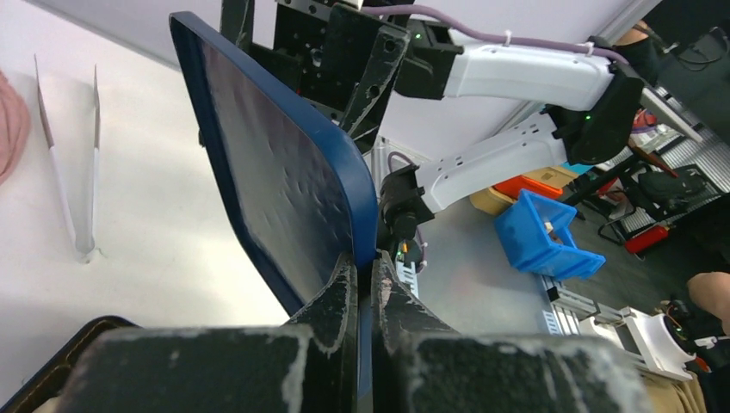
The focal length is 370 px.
Input: For my depth test, please say which of the surface at (33, 222) and the surface at (204, 177) is the farther object.
(a) the surface at (204, 177)
(b) the surface at (33, 222)
Output: a
Input: Tell me how far it is between the surface at (250, 278) and the surface at (300, 77).
(a) 79.4 cm
(b) 47.6 cm
(c) 28.5 cm
Output: c
Input: the depth at the surface at (144, 305)?
(a) 13.9 cm
(b) 39.8 cm
(c) 19.7 cm
(d) 28.0 cm
Output: b
Input: The surface at (300, 77): more than 70 cm from the lens or not?
(a) Yes
(b) No
Output: b
Input: Can you estimate how far the surface at (204, 177) is from the surface at (174, 88)?
(a) 8.0 cm
(b) 12.3 cm
(c) 18.8 cm
(d) 28.9 cm
Output: c
Input: Depth-wise, the surface at (129, 84) or the surface at (250, 278): which comes first?
(a) the surface at (250, 278)
(b) the surface at (129, 84)
Output: a
Input: Distance of the surface at (174, 88) from the lens?
(a) 41.3 cm
(b) 60.7 cm
Output: b
Input: How much is the distance from the surface at (33, 222) to the surface at (144, 305)?
(a) 21.2 cm
(b) 14.3 cm
Output: b
